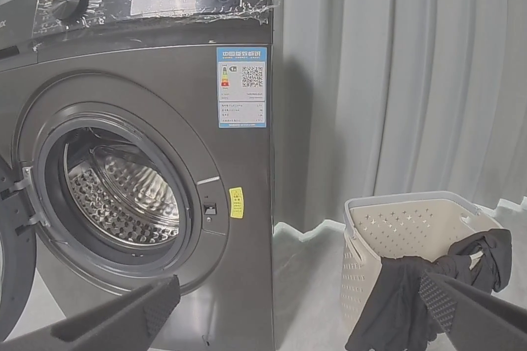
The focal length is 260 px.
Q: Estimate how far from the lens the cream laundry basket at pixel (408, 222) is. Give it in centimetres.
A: 72.4 centimetres
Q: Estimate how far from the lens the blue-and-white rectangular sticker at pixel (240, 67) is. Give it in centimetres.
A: 33.0 centimetres
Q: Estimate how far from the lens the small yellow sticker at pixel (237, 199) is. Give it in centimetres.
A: 39.1 centimetres
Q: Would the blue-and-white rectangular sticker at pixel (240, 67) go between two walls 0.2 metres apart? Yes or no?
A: yes
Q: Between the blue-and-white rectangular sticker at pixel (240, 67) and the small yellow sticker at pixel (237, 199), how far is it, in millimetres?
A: 197 millimetres
